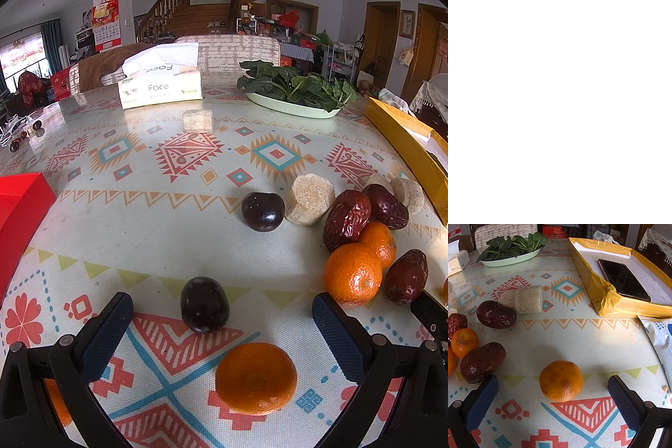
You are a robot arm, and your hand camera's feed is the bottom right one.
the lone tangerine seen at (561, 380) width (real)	3.3 centimetres
